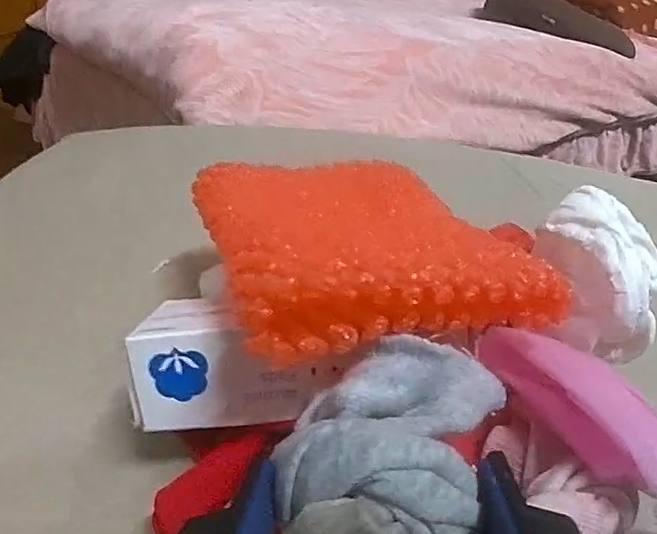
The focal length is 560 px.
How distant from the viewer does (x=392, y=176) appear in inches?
9.82

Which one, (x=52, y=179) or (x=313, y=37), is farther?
(x=313, y=37)

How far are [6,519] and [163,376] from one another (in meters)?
0.08

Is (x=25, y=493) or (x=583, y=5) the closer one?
(x=25, y=493)

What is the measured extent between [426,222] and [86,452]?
0.15 metres

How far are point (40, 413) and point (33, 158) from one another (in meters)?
0.31

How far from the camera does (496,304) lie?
0.481 feet

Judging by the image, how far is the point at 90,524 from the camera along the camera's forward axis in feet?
0.52

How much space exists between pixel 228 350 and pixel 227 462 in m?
0.03

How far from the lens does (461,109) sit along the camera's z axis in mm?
667

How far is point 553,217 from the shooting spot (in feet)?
0.67

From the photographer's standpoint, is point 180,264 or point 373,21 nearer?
point 180,264

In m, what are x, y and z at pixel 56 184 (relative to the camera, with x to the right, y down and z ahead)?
(-0.204, -0.066, 0.379)

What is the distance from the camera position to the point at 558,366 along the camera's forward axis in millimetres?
144

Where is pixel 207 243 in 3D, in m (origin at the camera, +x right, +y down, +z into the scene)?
(-0.067, -0.013, 0.302)

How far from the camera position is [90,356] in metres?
0.23

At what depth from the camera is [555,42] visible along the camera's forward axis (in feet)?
2.77
